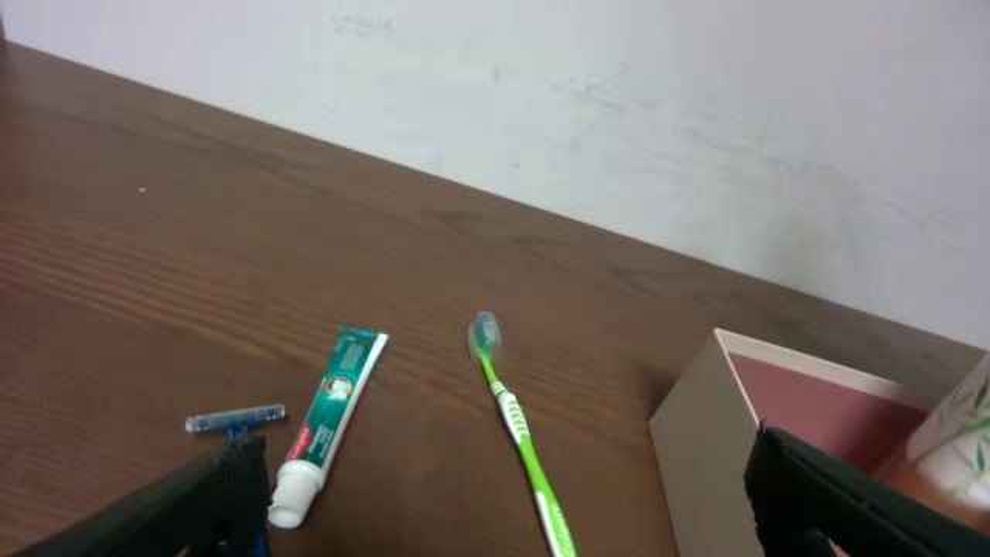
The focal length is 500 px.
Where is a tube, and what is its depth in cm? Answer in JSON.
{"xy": [359, 347], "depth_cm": 32.5}
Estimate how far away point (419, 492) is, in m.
0.265
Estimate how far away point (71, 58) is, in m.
0.570
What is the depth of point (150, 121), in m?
0.511
